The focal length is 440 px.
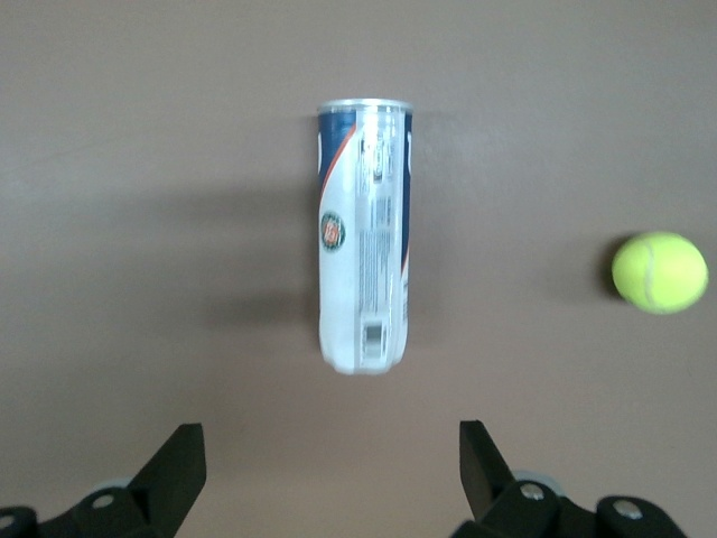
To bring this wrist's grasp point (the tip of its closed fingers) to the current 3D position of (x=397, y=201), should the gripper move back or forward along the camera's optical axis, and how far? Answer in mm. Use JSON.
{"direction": "forward", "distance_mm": 153}

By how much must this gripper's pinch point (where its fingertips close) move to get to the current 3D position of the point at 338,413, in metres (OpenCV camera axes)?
(-0.011, 0.080, 0.262)

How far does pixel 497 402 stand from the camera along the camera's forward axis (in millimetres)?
424

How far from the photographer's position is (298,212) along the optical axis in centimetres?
38.2

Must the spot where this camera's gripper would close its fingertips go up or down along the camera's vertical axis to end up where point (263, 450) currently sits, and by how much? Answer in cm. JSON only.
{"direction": "down", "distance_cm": 12.1}

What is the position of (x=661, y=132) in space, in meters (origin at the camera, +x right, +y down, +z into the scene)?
(0.258, -0.119, 0.369)

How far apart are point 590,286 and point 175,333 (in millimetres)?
390

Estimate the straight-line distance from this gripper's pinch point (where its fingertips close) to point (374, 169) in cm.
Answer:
19.3

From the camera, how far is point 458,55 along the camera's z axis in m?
0.356

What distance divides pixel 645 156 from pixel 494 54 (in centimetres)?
16.0

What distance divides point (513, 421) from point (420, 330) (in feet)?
0.447

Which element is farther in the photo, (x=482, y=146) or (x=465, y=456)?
(x=482, y=146)

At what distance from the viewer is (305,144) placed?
37.0 cm

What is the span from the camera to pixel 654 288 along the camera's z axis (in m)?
0.346

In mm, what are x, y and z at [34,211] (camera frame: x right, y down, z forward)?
(-290, -53, 380)

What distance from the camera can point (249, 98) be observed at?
36.1 cm

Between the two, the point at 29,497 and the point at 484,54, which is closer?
the point at 484,54

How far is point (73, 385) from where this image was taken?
0.417 m

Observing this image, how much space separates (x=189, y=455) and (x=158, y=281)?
29.4 centimetres

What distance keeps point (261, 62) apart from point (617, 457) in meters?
0.507

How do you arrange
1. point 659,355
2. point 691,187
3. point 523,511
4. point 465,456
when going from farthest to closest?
point 659,355
point 691,187
point 465,456
point 523,511

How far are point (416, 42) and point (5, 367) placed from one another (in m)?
0.482

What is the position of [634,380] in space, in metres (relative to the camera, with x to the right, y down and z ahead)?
(0.267, 0.107, 0.419)

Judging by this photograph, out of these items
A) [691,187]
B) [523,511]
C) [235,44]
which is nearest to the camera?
[523,511]

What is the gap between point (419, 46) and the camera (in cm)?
35.4

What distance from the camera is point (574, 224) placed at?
386 mm
